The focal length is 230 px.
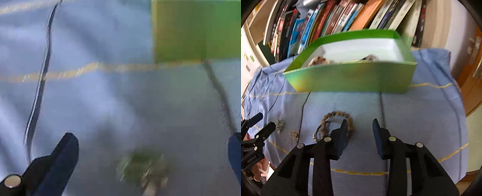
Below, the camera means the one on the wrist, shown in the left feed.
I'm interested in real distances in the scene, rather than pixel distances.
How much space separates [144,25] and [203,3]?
4.14 inches

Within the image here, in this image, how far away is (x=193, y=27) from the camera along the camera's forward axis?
183 millimetres

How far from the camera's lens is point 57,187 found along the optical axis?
0.285ft

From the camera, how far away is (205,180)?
0.496 ft

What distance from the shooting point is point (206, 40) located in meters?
0.193

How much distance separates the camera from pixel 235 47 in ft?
0.651

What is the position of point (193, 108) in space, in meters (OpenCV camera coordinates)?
(0.061, 0.009, 0.186)

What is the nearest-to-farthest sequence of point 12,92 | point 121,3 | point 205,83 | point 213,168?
point 213,168
point 205,83
point 12,92
point 121,3

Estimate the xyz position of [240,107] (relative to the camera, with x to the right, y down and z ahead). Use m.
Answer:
(0.102, 0.011, 0.180)

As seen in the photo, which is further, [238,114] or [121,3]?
[121,3]

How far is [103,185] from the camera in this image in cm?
15.8

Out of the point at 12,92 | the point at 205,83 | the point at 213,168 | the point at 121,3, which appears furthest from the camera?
the point at 121,3

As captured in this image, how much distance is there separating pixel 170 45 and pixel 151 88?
0.043 m

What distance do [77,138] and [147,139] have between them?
0.055 m

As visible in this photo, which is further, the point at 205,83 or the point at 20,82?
the point at 20,82

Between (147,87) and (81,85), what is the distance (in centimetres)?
6.2

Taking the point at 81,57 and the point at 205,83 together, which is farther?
the point at 81,57

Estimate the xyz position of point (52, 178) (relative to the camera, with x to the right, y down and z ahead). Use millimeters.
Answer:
(-27, 31, 83)

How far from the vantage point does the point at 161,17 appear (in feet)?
0.580

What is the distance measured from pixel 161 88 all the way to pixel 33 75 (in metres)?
0.134

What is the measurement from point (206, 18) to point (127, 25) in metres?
0.111

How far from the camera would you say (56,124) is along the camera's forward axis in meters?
0.193

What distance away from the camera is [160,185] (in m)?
0.154
